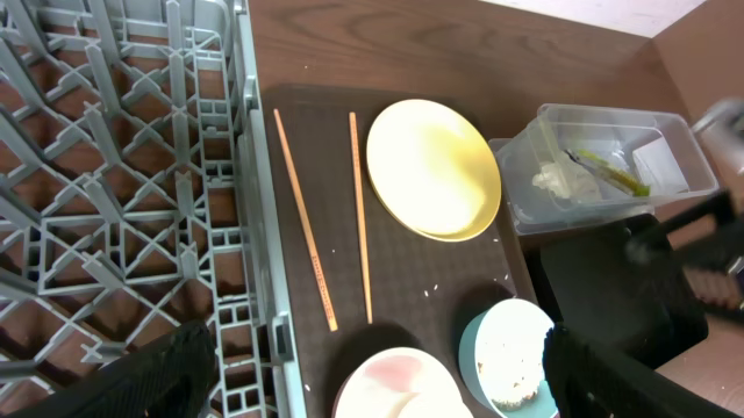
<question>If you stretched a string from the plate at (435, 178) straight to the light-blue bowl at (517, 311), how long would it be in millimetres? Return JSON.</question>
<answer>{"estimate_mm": 181}</answer>
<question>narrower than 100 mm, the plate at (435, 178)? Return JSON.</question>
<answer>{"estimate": false}</answer>
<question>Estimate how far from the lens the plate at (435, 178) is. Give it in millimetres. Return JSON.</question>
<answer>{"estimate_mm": 465}</answer>
